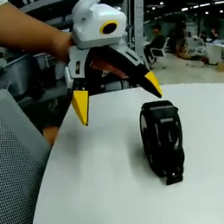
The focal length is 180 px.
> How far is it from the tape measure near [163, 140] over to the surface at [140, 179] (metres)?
Around 0.062 metres.
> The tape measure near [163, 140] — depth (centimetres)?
Around 21.9 centimetres.
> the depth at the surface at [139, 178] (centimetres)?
Around 23.1 centimetres.
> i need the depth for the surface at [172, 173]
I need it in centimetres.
Around 21.6 centimetres.
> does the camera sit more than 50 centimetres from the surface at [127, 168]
No.
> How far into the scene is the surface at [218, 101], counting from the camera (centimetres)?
Around 43.2 centimetres.
